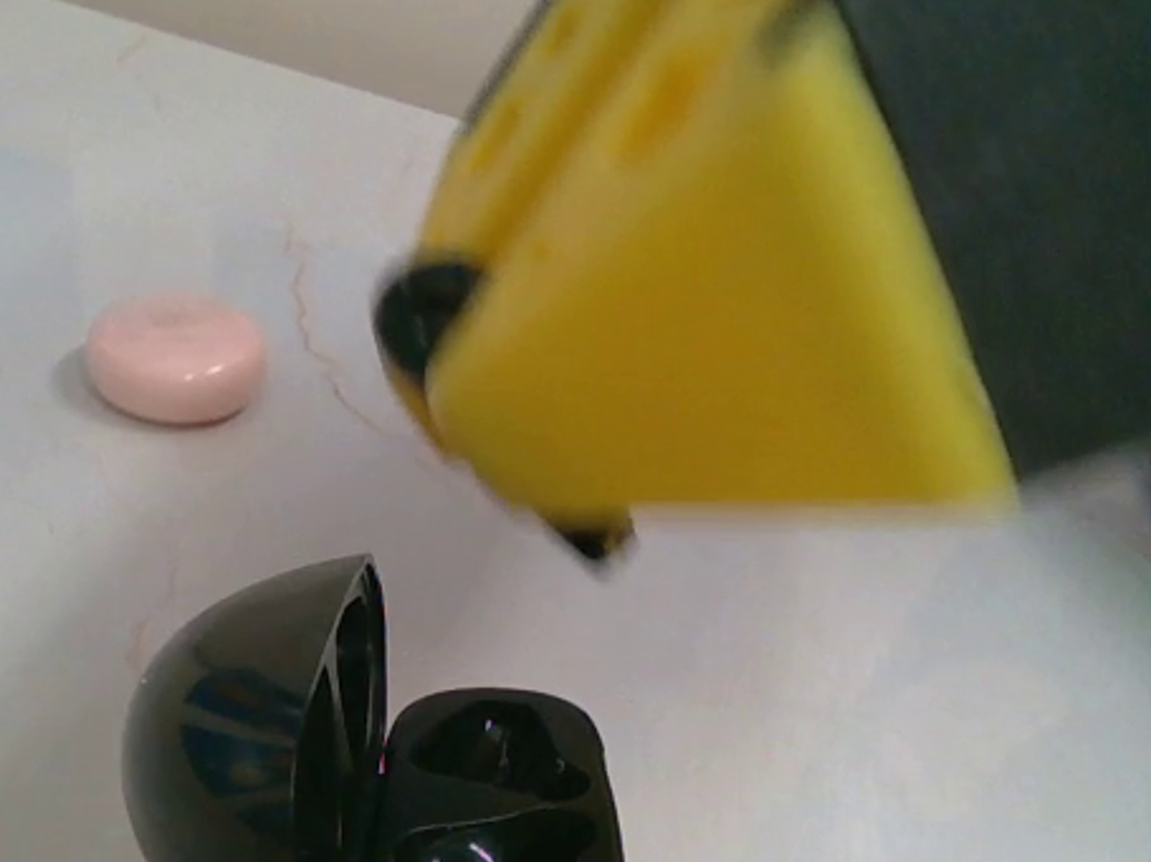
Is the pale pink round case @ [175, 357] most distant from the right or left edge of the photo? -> Right
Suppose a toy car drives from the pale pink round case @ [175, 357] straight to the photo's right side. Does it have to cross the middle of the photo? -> Yes
